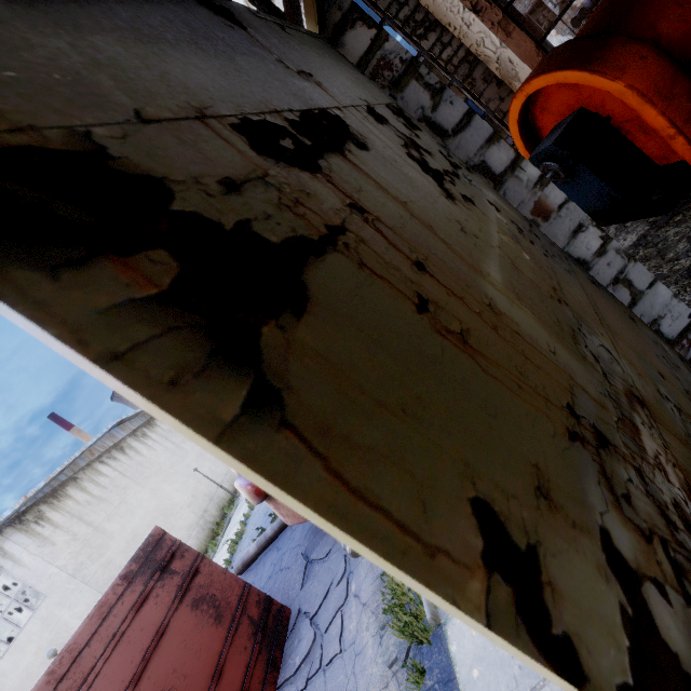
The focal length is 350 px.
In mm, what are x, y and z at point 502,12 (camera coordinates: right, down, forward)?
(3211, -6809, 7062)

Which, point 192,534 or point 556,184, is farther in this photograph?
point 192,534

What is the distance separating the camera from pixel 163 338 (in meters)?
0.38

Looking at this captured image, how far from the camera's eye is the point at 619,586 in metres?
0.56

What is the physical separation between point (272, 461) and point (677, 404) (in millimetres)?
2077

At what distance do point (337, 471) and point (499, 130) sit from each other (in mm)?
33713

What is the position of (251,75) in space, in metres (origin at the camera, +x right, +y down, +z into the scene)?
(-0.29, -0.84, 1.07)

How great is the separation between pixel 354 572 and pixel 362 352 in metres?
6.54

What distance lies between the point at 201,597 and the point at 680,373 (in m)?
7.18

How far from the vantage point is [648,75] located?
12.9ft

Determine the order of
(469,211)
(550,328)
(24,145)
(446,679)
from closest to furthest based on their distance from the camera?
(24,145)
(550,328)
(469,211)
(446,679)

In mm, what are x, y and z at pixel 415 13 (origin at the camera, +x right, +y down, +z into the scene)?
(1561, -7444, 7746)

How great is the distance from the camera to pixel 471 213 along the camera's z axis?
1.63 meters

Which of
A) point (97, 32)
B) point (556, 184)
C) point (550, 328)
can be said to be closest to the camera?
point (97, 32)

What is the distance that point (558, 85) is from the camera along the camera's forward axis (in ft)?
16.1

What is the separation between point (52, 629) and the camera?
14.5 meters

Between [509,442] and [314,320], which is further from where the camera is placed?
[509,442]

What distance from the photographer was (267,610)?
639 cm

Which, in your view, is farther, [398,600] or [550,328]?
[398,600]

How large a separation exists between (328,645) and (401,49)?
7106 millimetres

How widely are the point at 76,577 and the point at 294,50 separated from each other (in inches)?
773

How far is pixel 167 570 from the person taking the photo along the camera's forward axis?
19.3ft

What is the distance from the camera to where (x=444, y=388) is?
2.06 ft
